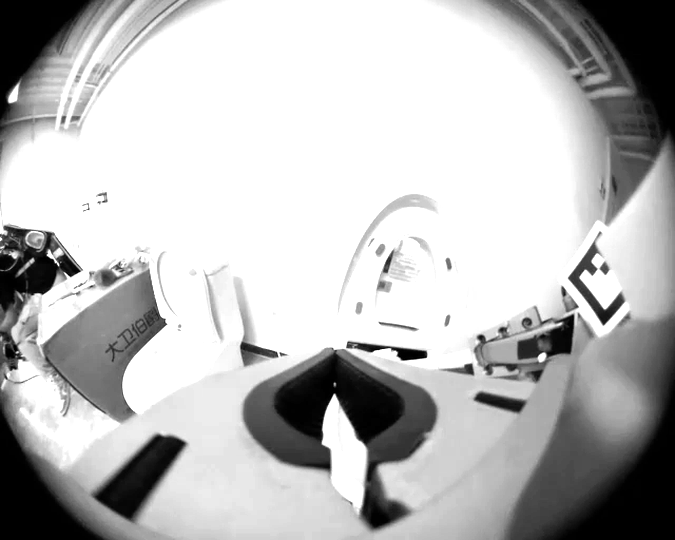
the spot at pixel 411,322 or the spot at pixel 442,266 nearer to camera the spot at pixel 442,266
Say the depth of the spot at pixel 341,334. 473 mm
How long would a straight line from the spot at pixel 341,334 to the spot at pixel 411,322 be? 269 mm
